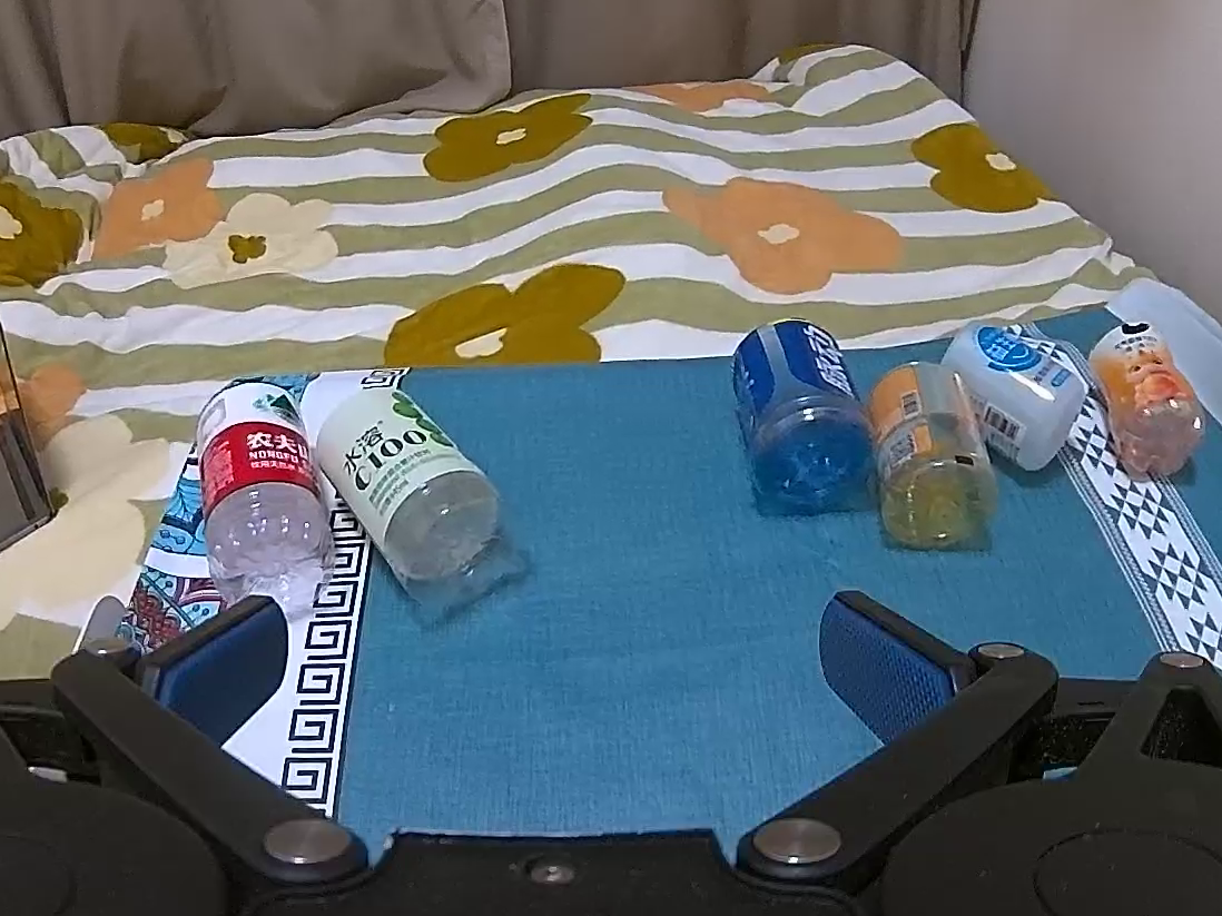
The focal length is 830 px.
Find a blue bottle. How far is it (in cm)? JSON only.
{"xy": [799, 416], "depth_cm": 37.8}
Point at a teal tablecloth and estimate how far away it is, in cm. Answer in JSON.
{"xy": [627, 644], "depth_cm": 36.1}
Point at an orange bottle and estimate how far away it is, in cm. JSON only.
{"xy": [1146, 400], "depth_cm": 37.4}
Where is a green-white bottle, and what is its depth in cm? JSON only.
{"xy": [415, 500], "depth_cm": 36.4}
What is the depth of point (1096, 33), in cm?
96.8
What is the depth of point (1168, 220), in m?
0.91
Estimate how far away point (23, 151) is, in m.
1.25
